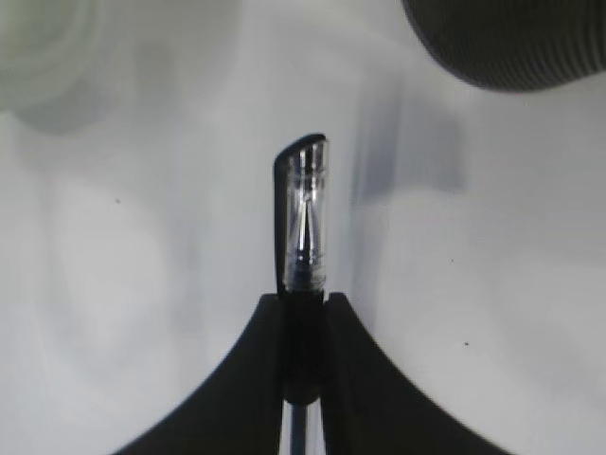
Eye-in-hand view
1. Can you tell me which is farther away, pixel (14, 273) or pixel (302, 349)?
pixel (14, 273)
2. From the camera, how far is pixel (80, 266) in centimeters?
18.1cm
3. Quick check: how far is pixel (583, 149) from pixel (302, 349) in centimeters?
11.7cm
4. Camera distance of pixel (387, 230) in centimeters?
16.8cm
